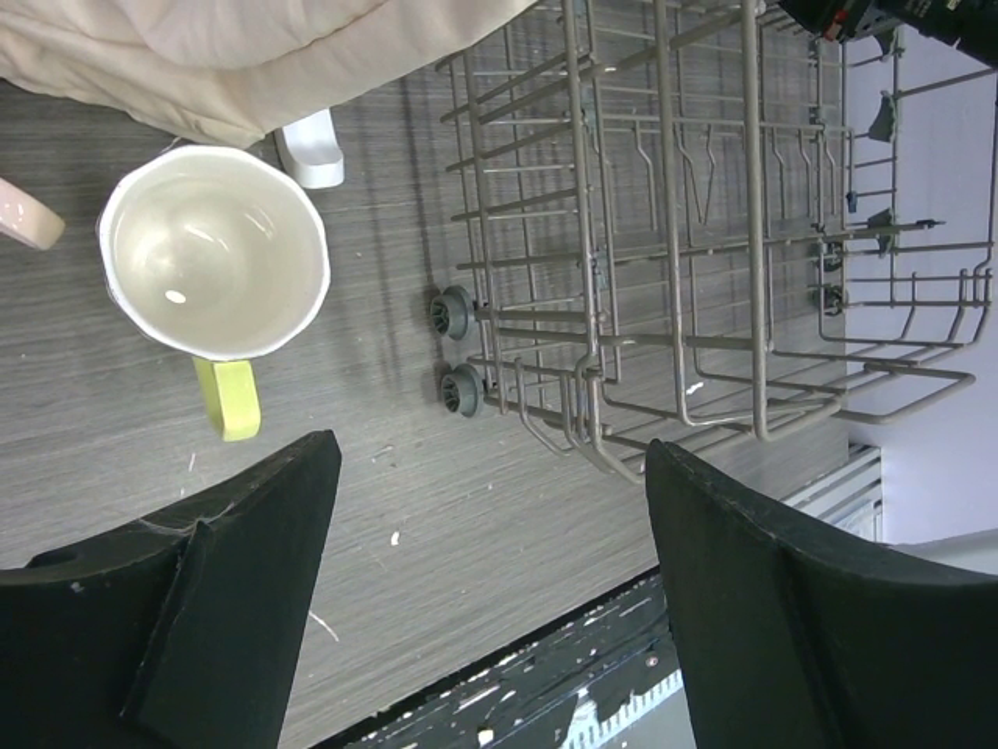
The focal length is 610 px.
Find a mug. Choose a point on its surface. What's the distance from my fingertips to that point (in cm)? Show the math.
Where the fingertips would meet: at (489, 446), depth ~ 14.9 cm
Mug: at (212, 241), depth ~ 31.9 cm
Ahead = object depth - fingertip depth = 31.9 - 14.9 = 17.0 cm
Right of the fingertips ~ -14.8 cm
Down from the fingertips ~ -8.9 cm
Distance = sqrt(ahead**2 + right**2 + down**2) = sqrt(17.0**2 + (-14.8)**2 + (-8.9)**2) = 24.2 cm
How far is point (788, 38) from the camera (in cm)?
60.3
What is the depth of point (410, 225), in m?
0.397
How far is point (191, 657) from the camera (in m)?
0.079
